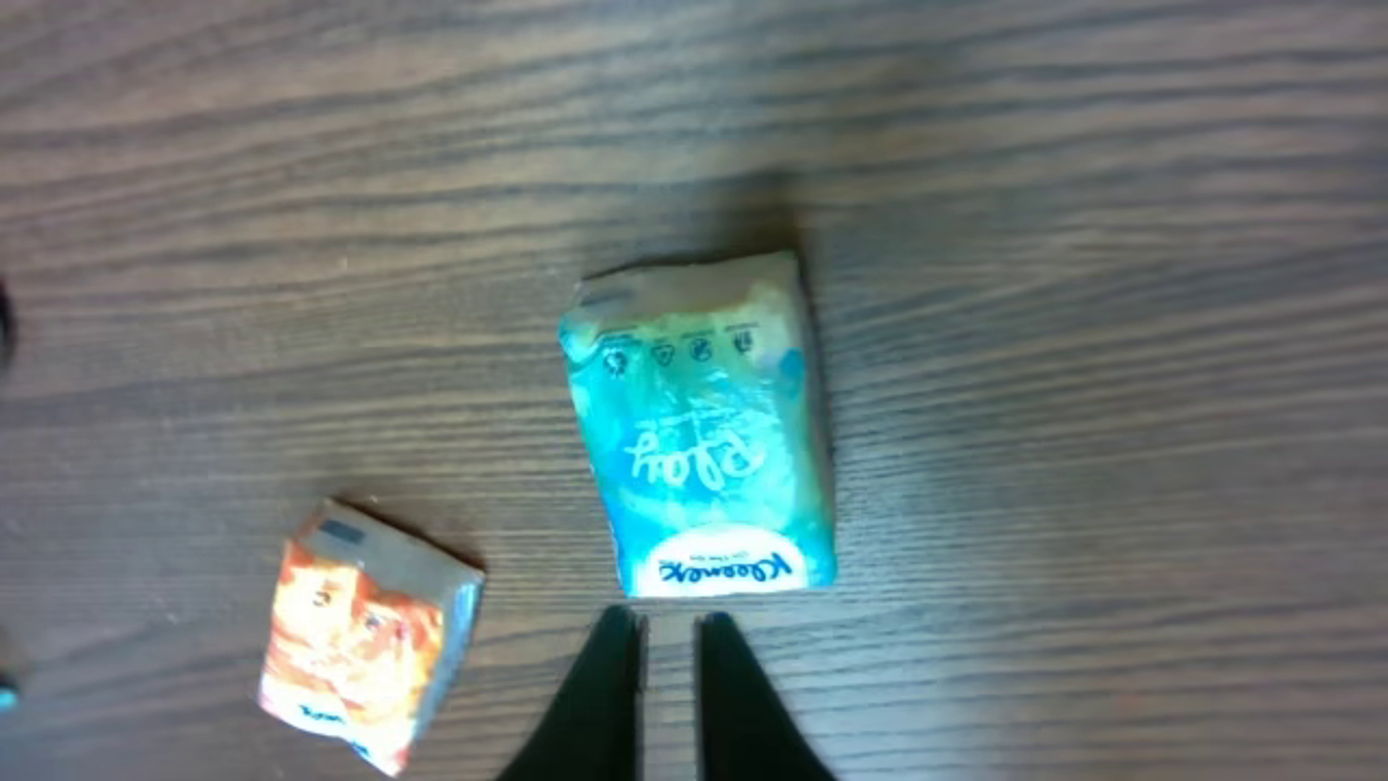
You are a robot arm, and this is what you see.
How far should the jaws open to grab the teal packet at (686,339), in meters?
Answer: Around 0.049m across.
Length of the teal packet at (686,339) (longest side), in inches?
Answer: Around 2.9in long.
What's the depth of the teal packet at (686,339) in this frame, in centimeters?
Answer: It's roughly 13.4cm from the lens.
